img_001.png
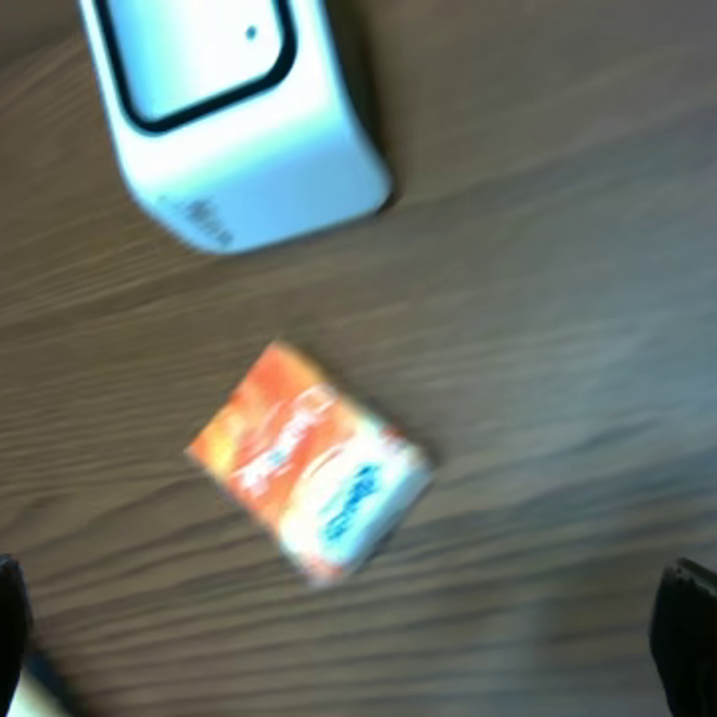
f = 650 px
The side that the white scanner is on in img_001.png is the left.
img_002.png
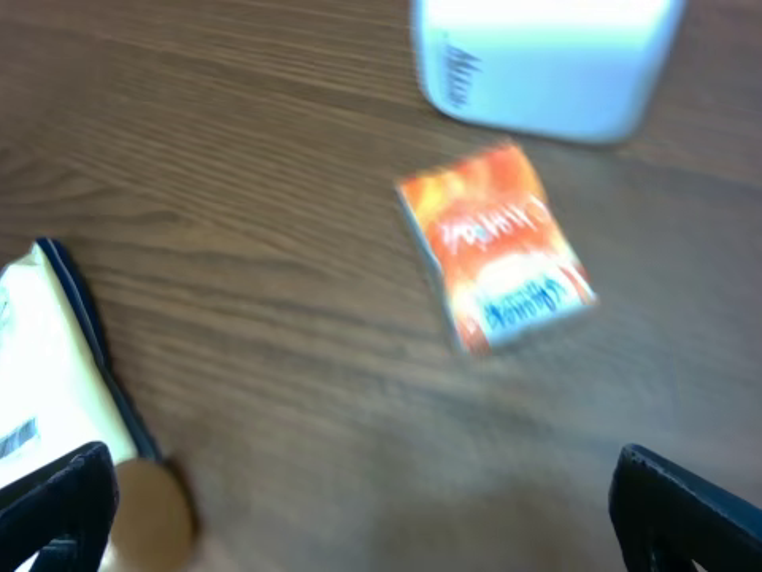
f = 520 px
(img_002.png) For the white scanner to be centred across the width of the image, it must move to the left.
